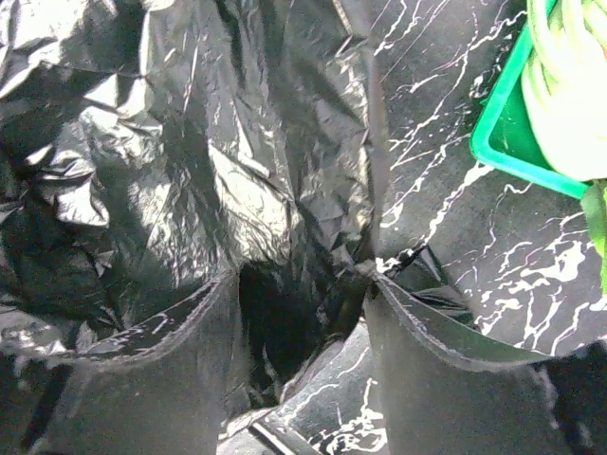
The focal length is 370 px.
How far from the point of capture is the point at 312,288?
12.4 centimetres

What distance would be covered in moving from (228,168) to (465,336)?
0.096 meters

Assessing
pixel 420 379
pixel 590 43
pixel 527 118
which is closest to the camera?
pixel 420 379

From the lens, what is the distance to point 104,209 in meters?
0.164

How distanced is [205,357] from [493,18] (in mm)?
373

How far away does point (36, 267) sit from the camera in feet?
0.540

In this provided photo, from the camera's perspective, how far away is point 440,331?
8.5cm

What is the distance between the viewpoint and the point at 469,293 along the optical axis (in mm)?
379

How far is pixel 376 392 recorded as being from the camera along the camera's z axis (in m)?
0.422

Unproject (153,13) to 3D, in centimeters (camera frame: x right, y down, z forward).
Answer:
(-5.4, -7.7, 12.9)

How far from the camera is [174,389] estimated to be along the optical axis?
7.2 cm

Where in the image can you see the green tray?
(498, 142)

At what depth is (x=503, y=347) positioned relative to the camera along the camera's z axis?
0.075 metres

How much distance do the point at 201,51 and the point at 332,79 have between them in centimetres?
5.5

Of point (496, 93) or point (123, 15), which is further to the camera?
point (496, 93)

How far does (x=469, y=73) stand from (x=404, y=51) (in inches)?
2.48

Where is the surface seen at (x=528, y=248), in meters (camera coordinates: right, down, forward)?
(0.216, 0.017, 0.360)

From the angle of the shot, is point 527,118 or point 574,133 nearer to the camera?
point 574,133
